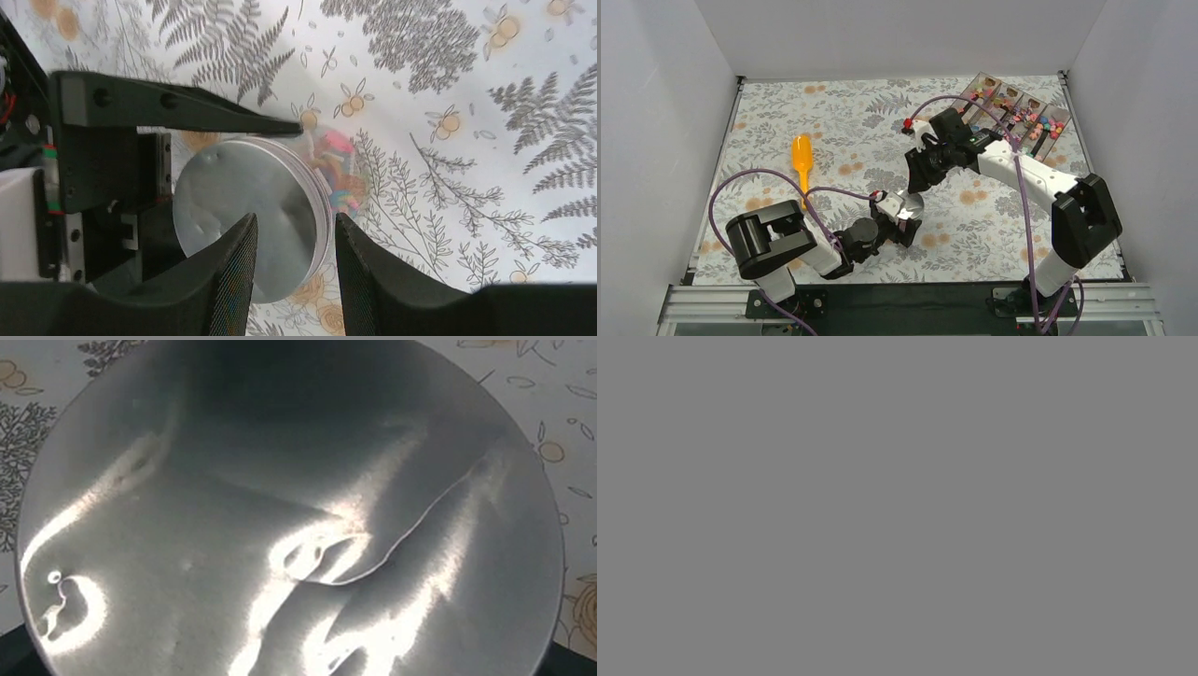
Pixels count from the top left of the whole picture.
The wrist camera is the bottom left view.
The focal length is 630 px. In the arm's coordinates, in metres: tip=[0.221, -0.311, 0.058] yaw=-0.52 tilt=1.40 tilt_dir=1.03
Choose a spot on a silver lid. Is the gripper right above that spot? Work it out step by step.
Silver lid: pixel (292, 560)
Going straight down, the gripper lands at: (280, 609)
Offset right in the picture ≈ -0.003 m
Offset up in the picture ≈ -0.018 m (as if seen from straight overhead; perspective puts the point's pixel above the landing spot)
Picture right, in the arm's axes = (cos(yaw), sin(yaw)) = (cos(-0.52), sin(-0.52)) = (0.868, -0.497)
Picture up, in the arm's axes = (-sin(yaw), cos(yaw)) = (0.497, 0.868)
Move = offset right × picture right + offset up × picture up = -0.003 × (0.868, -0.497) + (-0.018) × (0.497, 0.868) = (-0.012, -0.014) m
New position = tip + move = (0.221, -0.311) + (-0.012, -0.014) = (0.209, -0.325) m
Distance to move = √((-0.012)² + (-0.014)²) = 0.018 m
Lined up (within 0.02 m)? 0.018 < 0.02, so yes
